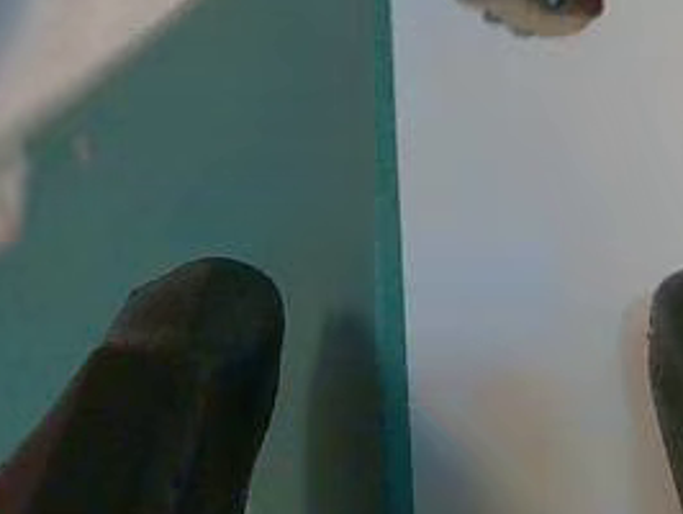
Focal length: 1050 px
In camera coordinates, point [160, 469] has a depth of 0.07 m.
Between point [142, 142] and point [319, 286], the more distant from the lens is point [142, 142].
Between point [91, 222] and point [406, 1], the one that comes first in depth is point [406, 1].
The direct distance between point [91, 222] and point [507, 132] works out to 0.09 m.
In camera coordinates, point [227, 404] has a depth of 0.08 m.
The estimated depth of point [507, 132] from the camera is 0.13 m.
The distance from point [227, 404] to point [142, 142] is 0.12 m.
